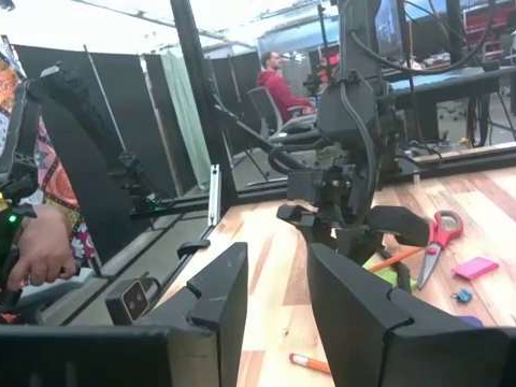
Q1. Which way is the orange pencil near (298, 359) from the fingertips, left or right, and how far?
A1. right 3.9 cm

Q2. image from the wrist: is it up or down to get on the orange pencil near (298, 359)
A2. down

Q3. How far must I push the gripper forward so the fingertips line up with the orange pencil near (298, 359)?
A3. approximately 15.9 cm

